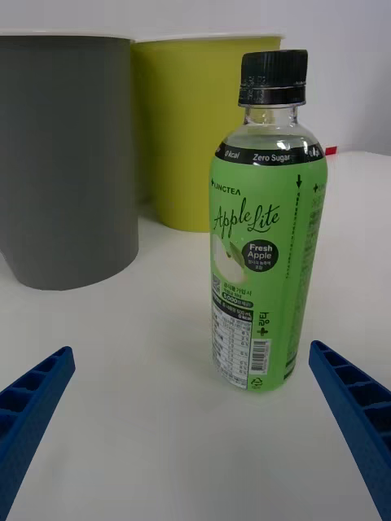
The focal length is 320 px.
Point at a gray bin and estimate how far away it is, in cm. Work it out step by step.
Location: (67, 172)
Edges: (68, 37), (68, 288)
Span in pixels = 288 - 37 = 251 px
Actual span ≈ 23.0 cm
Depth = focal length * actual span / span in pixels = 320 * 23.0 / 251 = 29.3 cm
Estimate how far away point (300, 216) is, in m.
0.157
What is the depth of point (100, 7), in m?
0.411
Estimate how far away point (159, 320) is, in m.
0.298
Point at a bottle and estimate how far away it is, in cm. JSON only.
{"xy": [266, 192], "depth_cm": 15.0}
